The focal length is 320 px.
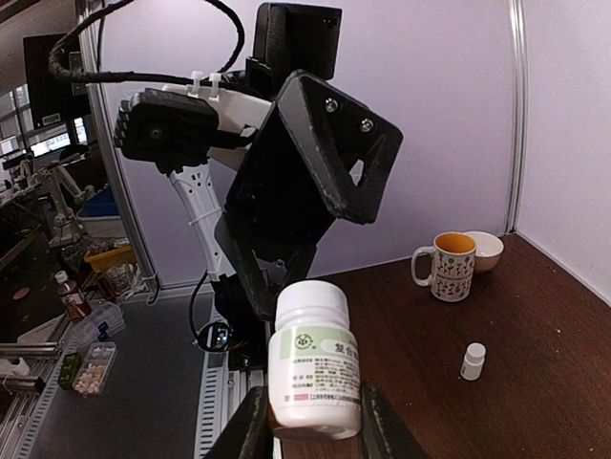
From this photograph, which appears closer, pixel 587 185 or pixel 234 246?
pixel 234 246

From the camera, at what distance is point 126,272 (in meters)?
0.791

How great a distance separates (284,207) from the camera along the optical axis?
19.6cm

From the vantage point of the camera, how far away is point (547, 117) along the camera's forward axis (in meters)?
0.630

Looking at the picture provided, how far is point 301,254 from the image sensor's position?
19.8 cm

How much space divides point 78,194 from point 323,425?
133.3 cm

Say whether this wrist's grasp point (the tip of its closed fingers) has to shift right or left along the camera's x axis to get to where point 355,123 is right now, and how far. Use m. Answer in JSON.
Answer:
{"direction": "right", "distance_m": 0.021}

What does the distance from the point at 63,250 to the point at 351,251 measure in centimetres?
88.1

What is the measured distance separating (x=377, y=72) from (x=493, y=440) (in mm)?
708

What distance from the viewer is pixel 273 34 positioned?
201 mm

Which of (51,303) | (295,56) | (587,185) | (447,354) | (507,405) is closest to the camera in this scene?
(295,56)

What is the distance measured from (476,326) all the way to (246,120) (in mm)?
555

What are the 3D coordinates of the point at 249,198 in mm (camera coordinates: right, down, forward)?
(-36, -17, 189)

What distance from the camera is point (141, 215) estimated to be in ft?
2.259

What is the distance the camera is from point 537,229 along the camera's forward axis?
0.748 metres

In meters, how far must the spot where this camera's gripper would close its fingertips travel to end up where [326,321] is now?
0.026

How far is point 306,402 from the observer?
0.251ft

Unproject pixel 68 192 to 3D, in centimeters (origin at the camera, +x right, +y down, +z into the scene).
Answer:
(-95.1, -13.5, 102.5)

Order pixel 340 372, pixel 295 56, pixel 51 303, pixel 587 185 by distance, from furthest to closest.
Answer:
pixel 51 303
pixel 587 185
pixel 295 56
pixel 340 372

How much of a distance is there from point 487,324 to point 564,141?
0.481m

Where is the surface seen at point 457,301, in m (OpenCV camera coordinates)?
(0.302, 0.152, 0.604)

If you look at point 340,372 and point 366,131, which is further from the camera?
point 366,131

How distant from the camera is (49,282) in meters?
2.343

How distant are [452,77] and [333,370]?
30.65 inches

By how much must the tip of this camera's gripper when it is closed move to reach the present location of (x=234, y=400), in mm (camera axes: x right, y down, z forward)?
(-122, 221, 365)

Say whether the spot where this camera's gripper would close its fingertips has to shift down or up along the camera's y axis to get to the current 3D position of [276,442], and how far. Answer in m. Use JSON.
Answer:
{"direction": "down", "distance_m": 0.248}

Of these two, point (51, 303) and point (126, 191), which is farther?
point (51, 303)
